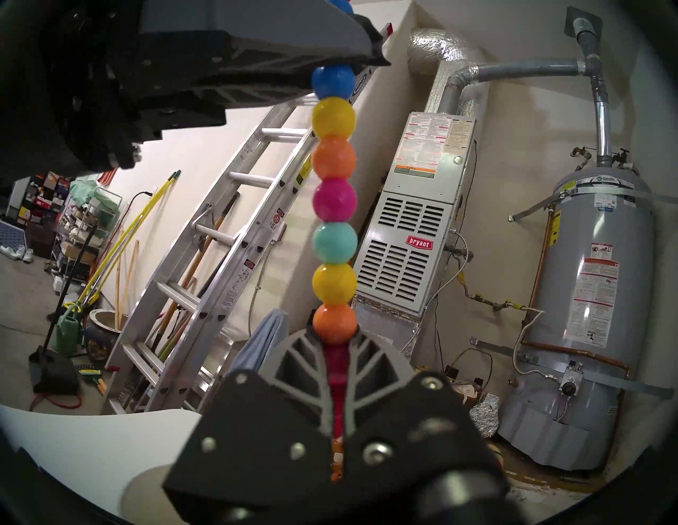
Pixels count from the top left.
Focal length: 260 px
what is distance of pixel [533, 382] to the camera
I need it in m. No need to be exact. Approximately 1.00 meters
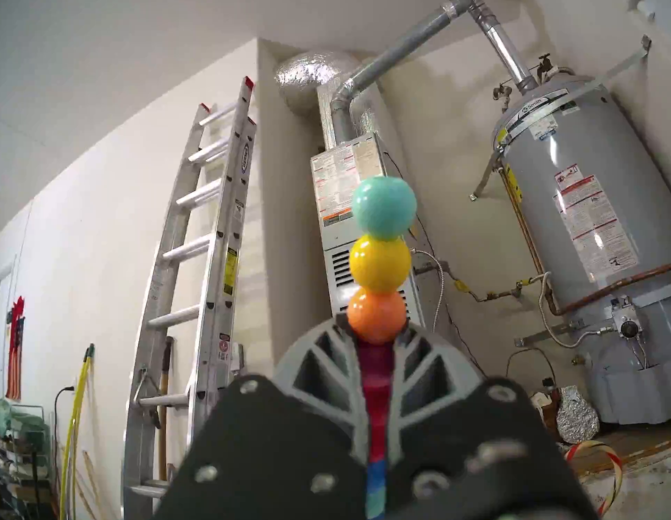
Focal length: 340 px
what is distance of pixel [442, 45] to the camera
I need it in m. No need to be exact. Approximately 2.36 meters
